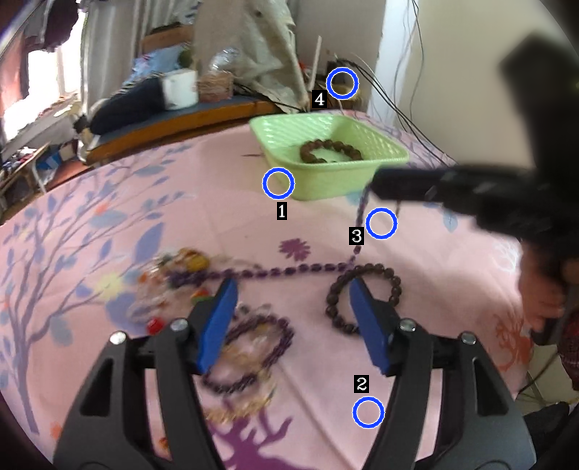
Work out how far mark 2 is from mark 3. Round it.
18 cm

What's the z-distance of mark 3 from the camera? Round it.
22 cm

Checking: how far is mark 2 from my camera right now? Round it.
10 cm

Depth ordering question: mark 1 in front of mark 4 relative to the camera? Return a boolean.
True

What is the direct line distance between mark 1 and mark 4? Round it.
47 cm

